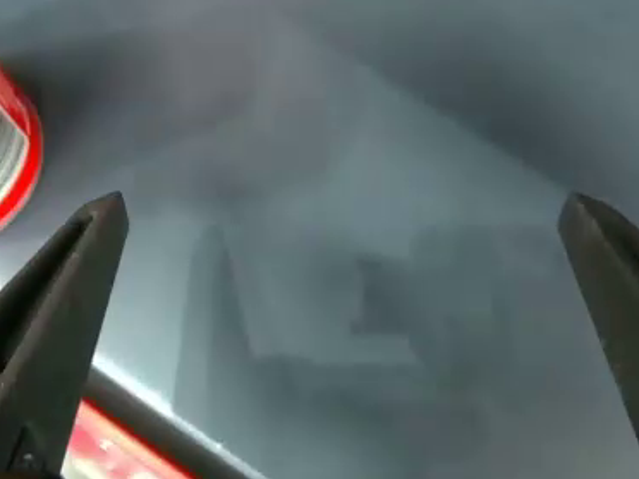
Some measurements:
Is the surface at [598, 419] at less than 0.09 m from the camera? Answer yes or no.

No

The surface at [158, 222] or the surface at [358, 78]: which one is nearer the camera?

surface at [158, 222]

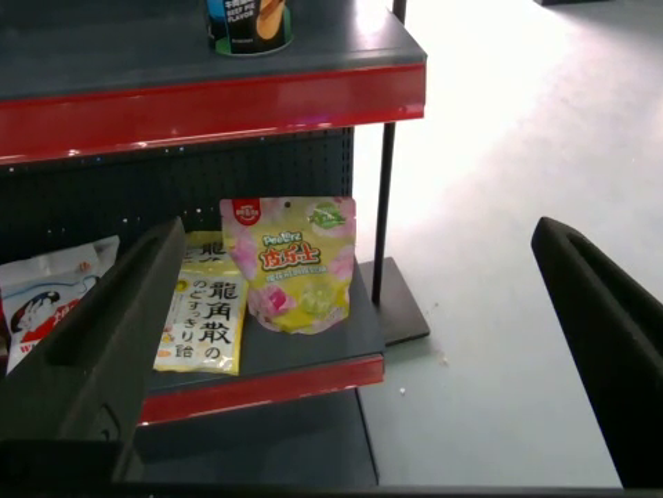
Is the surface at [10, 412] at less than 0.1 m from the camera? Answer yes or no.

Yes

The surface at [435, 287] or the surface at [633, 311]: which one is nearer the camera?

surface at [633, 311]

